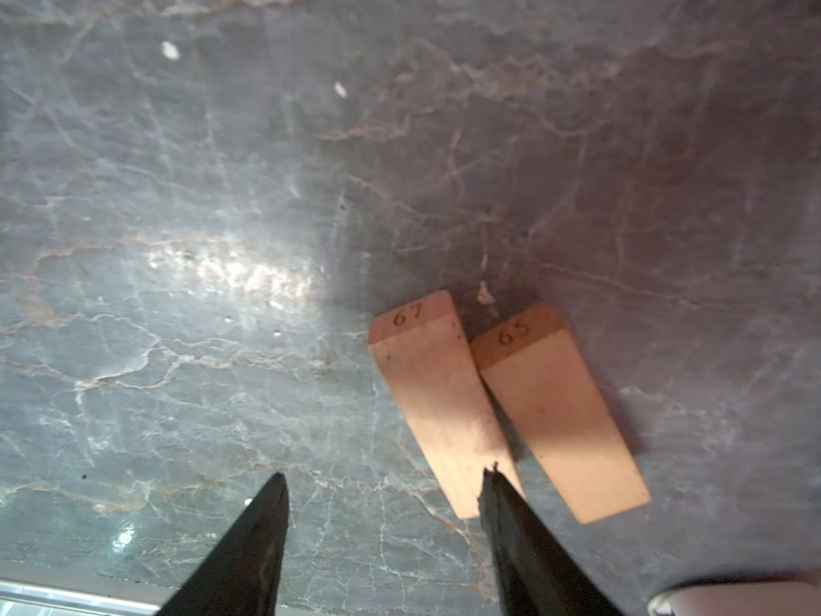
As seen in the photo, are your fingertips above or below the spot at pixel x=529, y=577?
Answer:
The fingertips appear above the spot at pixel x=529, y=577 in the photo.
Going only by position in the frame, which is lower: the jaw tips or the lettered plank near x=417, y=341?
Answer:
In the frame, the jaw tips appear lower than the lettered plank near x=417, y=341.
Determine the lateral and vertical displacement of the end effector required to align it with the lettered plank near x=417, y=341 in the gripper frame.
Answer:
Shift 0.3 in right and 1.5 in up.
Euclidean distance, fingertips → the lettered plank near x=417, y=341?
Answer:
Something like 1.6 in.
